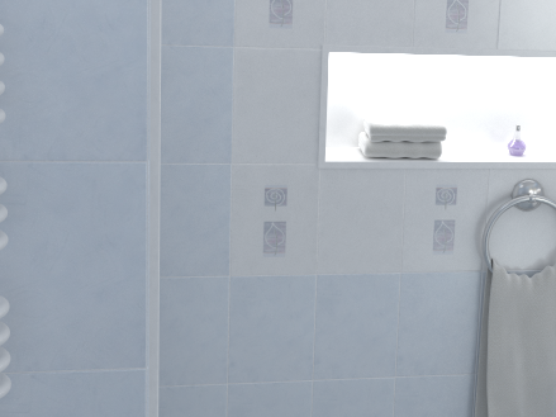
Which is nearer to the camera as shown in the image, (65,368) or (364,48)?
(65,368)

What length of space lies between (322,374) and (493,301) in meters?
0.56

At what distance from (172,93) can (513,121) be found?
1077mm

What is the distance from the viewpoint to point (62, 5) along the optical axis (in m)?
1.66

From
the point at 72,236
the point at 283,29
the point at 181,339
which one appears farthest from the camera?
the point at 181,339

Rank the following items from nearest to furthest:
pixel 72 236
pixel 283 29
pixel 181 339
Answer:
pixel 72 236 → pixel 283 29 → pixel 181 339

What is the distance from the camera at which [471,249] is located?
336cm

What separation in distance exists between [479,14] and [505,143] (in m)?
0.49

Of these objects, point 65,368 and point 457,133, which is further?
point 457,133

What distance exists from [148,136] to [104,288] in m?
0.25

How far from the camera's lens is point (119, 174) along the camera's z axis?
5.70 feet

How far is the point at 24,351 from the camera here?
1.80 metres

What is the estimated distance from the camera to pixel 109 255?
1768mm

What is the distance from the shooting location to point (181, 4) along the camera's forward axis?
10.1ft

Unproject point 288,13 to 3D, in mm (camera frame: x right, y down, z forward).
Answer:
(28, -544, 3123)

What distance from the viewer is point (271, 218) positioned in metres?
3.27

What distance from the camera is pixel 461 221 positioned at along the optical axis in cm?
334

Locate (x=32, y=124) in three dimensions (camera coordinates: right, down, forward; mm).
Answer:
(-359, -125, 1704)

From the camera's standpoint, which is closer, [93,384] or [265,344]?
[93,384]

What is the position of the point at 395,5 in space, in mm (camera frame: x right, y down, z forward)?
(332, -575, 3146)

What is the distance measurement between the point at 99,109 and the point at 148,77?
0.09 metres

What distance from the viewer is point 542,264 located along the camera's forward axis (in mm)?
3400

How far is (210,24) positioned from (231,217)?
1.82ft
